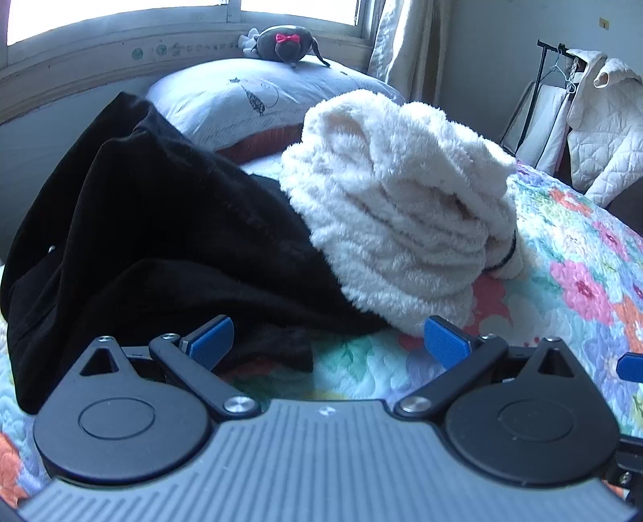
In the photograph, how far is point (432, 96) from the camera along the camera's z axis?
1.23 m

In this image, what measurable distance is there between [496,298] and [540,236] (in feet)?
0.85

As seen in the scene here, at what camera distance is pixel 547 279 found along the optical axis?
0.38m

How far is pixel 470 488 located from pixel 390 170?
238 mm

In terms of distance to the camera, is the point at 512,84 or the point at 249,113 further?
the point at 512,84

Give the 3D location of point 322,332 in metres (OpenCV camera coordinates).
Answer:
(-0.003, 0.084, 0.296)

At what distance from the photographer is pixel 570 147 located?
880 millimetres

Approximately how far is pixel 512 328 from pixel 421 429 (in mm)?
341

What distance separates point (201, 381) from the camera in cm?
6.8

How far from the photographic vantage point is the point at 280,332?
0.24 meters

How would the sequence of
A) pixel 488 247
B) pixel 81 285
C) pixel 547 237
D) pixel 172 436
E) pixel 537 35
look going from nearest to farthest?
pixel 172 436 < pixel 81 285 < pixel 488 247 < pixel 547 237 < pixel 537 35

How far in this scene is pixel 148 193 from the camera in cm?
23.6

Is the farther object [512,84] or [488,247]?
[512,84]

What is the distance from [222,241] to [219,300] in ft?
0.22

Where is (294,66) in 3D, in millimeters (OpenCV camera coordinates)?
(-76, -445, 630)

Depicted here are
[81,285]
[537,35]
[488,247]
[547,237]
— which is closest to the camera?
[81,285]

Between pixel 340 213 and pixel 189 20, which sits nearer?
pixel 340 213

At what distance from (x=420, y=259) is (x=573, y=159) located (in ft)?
3.90

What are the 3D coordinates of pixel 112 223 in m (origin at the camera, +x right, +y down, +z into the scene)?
(-0.181, -0.023, 0.207)

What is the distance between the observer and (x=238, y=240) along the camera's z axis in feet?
0.91

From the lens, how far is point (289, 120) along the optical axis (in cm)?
59.4

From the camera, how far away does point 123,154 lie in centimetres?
21.3

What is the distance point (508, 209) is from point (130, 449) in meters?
0.42
